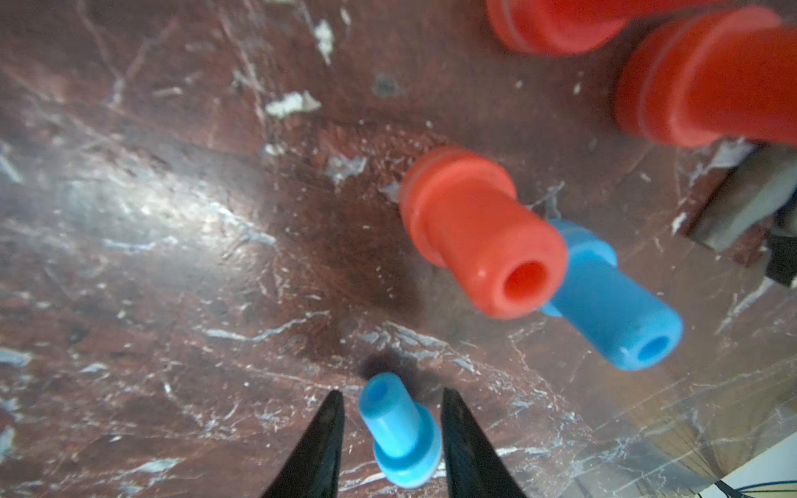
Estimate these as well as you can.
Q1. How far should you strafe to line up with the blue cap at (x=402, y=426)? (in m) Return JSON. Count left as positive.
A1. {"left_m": -0.003}

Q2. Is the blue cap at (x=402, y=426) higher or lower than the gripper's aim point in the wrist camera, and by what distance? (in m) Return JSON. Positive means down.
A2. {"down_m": 0.008}

